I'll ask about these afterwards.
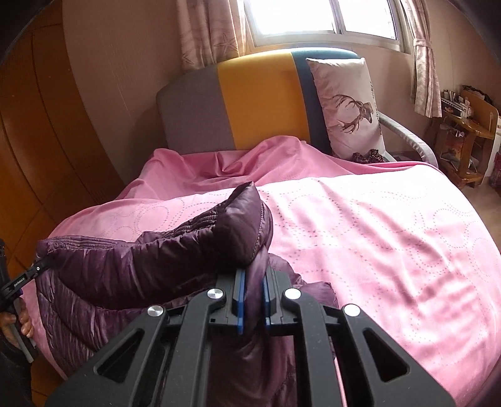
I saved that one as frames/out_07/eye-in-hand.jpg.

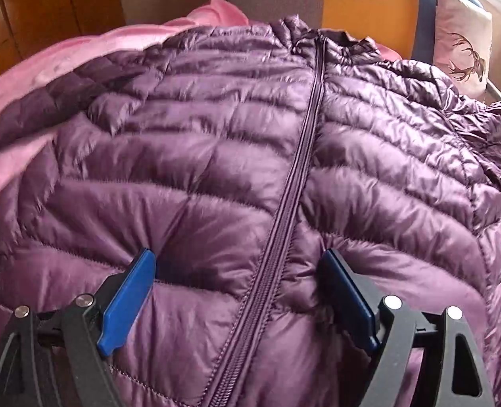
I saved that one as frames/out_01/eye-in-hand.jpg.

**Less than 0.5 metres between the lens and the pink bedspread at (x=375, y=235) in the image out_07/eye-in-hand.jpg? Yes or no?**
Yes.

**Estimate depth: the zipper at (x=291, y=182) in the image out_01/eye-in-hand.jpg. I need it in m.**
0.147 metres.

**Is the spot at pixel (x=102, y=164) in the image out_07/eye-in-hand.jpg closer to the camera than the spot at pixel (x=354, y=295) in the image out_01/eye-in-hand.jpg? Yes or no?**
No.

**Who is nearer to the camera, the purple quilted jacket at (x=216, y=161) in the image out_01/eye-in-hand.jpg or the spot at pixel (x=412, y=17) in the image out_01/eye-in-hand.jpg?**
The purple quilted jacket at (x=216, y=161) in the image out_01/eye-in-hand.jpg.

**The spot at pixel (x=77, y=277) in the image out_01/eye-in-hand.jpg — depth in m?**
0.099 metres.

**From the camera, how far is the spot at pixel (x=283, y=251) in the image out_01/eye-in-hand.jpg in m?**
0.119 metres.

